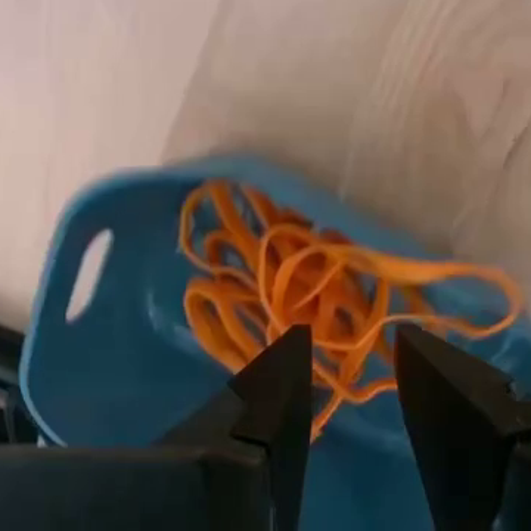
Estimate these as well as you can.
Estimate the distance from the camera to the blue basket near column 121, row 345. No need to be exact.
16 cm
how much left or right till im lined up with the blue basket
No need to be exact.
7 cm left
